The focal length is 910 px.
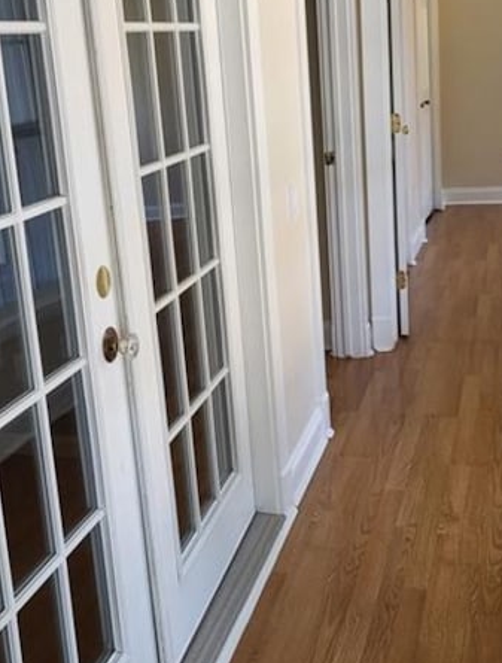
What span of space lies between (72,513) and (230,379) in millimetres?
935

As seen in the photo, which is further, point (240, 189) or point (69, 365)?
point (240, 189)

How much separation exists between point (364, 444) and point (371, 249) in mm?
1160

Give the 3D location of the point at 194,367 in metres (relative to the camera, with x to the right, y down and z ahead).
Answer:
(-0.15, 0.09, 2.45)

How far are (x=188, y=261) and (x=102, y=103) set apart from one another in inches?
25.8

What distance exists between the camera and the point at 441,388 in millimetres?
3980

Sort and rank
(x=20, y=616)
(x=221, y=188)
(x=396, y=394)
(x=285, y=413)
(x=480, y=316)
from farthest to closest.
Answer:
(x=480, y=316)
(x=396, y=394)
(x=285, y=413)
(x=221, y=188)
(x=20, y=616)

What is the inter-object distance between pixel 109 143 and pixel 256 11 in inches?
39.6

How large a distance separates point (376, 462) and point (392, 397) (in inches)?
23.5

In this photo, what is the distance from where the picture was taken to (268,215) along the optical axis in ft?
9.13

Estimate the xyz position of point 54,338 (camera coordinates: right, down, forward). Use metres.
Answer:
(-0.38, 0.01, 1.72)

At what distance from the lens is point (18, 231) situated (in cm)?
157

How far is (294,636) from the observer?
245 cm

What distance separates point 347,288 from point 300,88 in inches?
54.3

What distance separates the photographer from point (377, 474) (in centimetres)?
329

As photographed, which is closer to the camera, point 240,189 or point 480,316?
point 240,189

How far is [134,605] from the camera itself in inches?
81.2

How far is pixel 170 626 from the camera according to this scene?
223 centimetres

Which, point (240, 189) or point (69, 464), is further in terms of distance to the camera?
point (240, 189)

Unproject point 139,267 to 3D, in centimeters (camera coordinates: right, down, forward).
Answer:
(-25, -14, 200)

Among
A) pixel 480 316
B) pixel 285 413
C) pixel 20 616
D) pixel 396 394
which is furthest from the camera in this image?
pixel 480 316

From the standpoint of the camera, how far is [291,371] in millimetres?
3123

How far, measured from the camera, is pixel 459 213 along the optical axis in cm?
739
